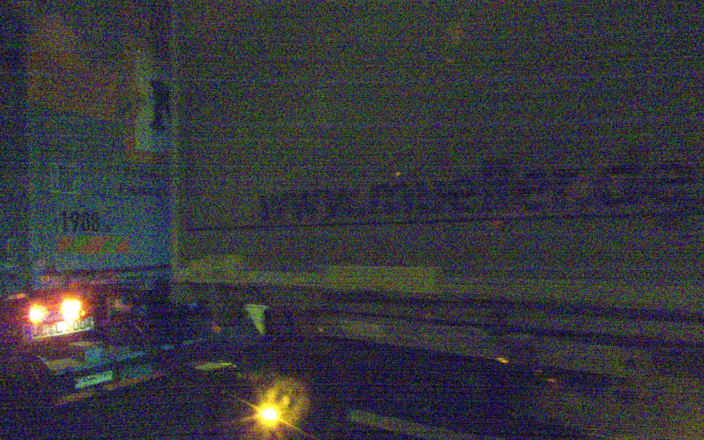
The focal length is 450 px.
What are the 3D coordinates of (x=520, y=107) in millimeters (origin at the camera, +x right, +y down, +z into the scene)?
(502, -319, 1355)

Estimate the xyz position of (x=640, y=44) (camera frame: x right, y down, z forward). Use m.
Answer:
(0.78, -0.45, 1.23)

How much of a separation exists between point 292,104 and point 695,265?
4.88 ft

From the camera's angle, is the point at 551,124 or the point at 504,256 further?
the point at 504,256

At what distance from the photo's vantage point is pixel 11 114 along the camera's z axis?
3.34 meters

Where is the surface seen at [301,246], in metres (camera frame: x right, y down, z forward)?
(-0.22, 0.11, 1.90)

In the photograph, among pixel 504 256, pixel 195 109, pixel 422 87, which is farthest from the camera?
pixel 195 109

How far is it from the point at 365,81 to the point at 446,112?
310 mm

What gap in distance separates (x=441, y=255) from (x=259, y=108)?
110 centimetres

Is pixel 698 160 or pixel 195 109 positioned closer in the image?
pixel 698 160

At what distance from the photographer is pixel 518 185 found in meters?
1.41

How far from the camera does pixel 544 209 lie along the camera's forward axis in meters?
1.40

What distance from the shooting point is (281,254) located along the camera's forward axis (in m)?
1.98

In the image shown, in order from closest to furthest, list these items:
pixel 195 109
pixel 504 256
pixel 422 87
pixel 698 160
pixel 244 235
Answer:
pixel 698 160
pixel 504 256
pixel 422 87
pixel 244 235
pixel 195 109

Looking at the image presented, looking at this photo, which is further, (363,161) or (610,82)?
(363,161)

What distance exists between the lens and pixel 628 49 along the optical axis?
126cm

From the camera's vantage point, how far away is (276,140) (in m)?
2.02

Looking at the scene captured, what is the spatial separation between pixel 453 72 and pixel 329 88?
0.58m

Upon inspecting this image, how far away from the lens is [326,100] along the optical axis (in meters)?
1.90

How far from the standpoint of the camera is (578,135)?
1.33m

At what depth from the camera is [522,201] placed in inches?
55.8

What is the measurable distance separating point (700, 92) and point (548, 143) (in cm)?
37

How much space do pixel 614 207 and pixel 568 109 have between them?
31 centimetres
